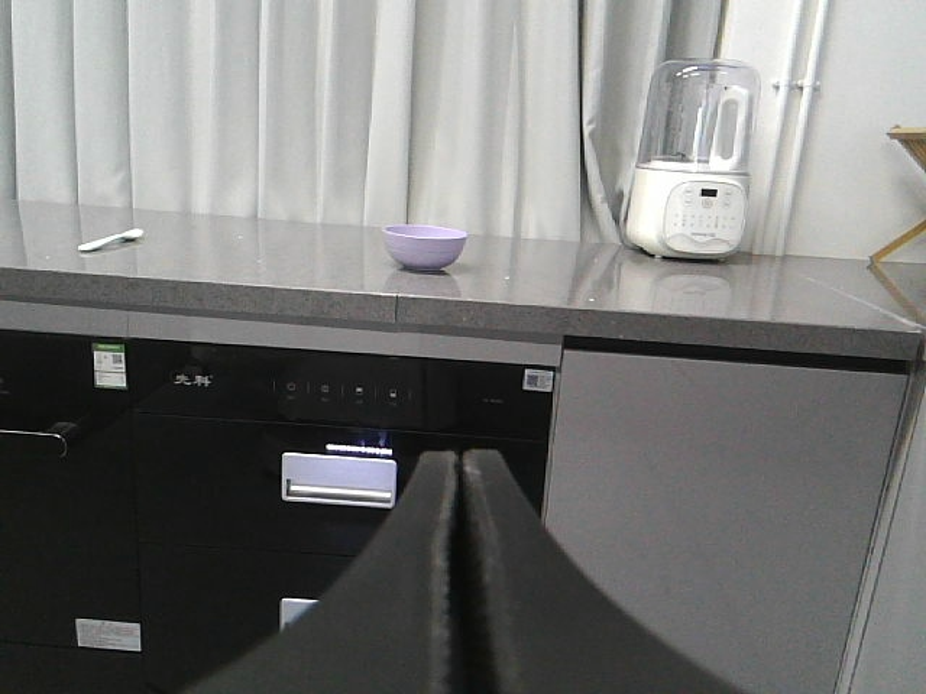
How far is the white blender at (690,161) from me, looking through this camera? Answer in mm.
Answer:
1385 millimetres
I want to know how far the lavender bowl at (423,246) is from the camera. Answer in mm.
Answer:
1075 millimetres
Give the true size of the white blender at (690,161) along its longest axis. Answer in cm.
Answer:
36.9 centimetres
